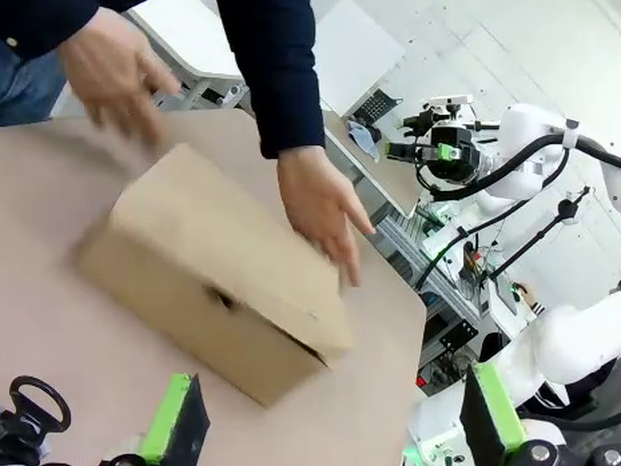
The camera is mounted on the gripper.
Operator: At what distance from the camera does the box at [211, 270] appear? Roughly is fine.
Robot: 41 cm
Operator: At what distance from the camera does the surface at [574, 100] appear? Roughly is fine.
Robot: 284 cm
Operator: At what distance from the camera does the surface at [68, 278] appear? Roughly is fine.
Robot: 39 cm
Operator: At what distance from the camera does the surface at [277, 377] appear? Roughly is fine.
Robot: 44 cm
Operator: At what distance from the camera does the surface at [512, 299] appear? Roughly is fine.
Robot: 227 cm
